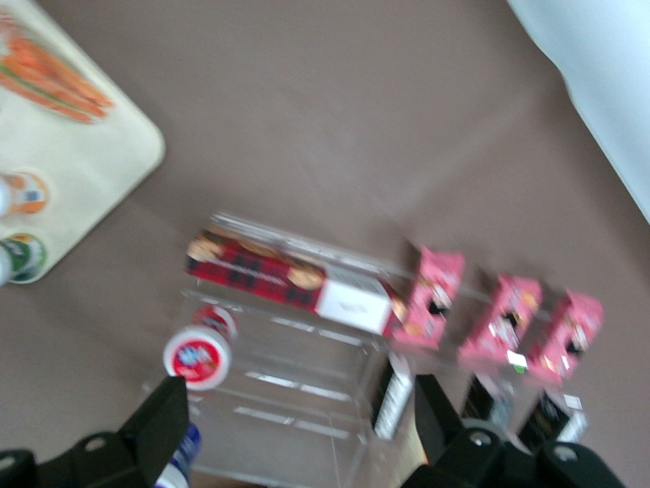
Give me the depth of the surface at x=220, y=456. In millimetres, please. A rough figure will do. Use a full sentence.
From where the picture was taken, the surface at x=220, y=456 is about 558 mm away.
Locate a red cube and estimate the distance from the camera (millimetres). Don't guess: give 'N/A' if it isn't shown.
N/A
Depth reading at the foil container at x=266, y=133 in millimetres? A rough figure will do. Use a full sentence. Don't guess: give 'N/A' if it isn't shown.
N/A
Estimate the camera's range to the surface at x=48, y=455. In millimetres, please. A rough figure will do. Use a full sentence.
The distance from the camera to the surface at x=48, y=455 is 531 mm.
